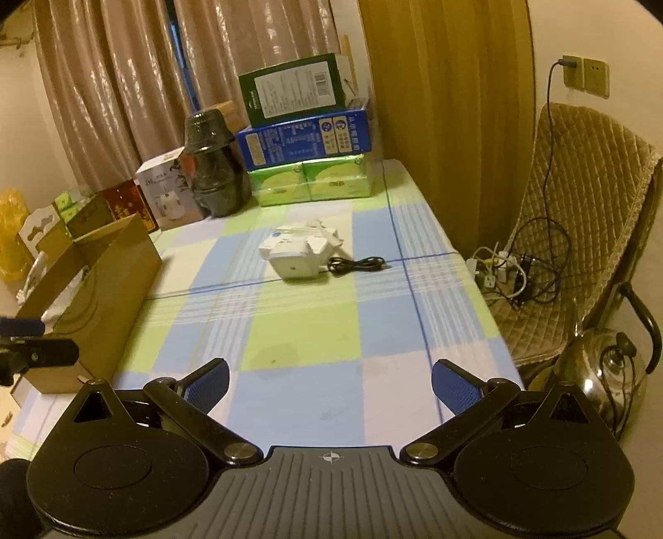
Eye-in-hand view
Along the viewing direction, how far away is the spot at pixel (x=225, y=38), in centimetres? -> 110.9 centimetres
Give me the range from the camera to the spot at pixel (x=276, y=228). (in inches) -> 24.3 inches
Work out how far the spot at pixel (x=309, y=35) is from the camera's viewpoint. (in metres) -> 1.153 metres
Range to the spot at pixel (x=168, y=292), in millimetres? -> 526 millimetres
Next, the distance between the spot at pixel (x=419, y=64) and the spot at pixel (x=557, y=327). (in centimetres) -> 77.1 centimetres
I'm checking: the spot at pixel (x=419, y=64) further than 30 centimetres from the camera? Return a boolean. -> true
